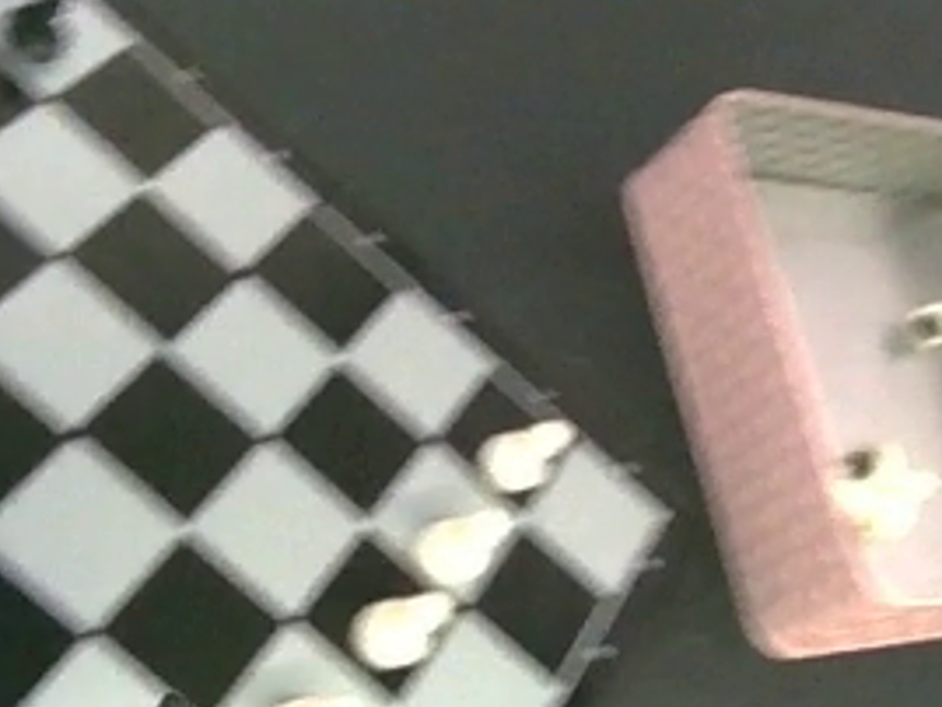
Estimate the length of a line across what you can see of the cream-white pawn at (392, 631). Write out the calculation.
True size ≈ 2.1 cm
Opposite edges: (351, 631), (442, 631)
Size in the image = 442 - 351 = 91 px
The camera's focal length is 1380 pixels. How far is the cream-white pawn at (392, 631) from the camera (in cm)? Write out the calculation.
Distance = focal length · true size / size in the image = 1380 · 2.1 / 91 = 31.8 cm
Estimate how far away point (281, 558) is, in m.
0.316
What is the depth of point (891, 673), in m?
0.427
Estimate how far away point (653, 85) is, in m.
0.495
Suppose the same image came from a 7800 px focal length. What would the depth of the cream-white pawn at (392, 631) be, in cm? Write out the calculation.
Distance = focal length · true size / size in the image = 7800 · 2.1 / 91 = 180.0 cm
